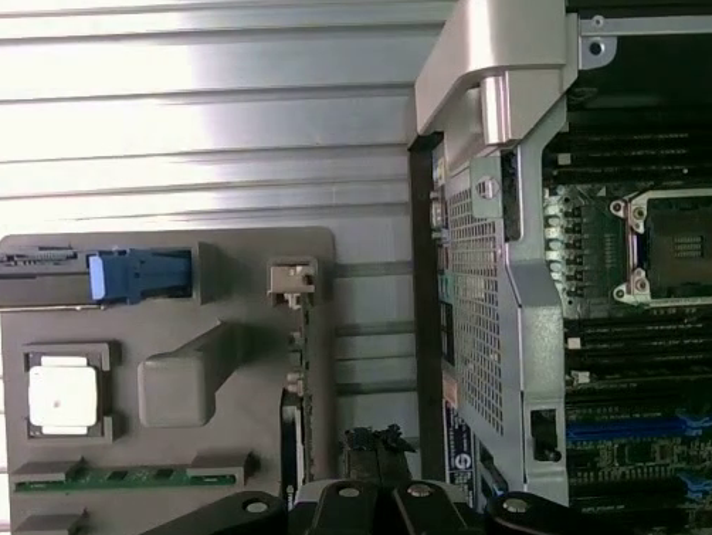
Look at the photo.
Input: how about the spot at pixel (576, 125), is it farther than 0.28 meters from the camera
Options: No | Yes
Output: Yes
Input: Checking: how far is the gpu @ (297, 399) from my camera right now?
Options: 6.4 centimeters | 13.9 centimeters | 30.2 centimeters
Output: 30.2 centimeters
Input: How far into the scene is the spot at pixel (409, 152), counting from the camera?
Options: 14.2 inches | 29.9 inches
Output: 14.2 inches
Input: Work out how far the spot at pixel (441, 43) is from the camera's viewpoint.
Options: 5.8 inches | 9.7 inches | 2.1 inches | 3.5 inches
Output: 9.7 inches
